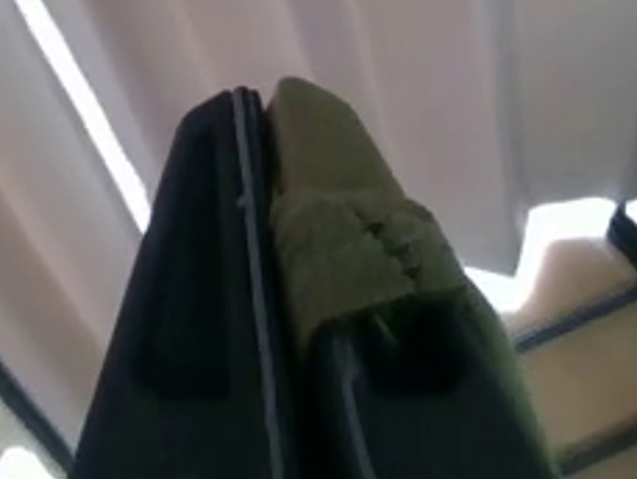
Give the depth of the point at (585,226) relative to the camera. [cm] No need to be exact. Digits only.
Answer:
131
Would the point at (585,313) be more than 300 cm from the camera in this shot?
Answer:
Nope
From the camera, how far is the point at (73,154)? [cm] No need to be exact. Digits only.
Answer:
84
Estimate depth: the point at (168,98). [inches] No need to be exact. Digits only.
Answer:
34
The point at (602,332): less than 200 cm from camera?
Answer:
Yep
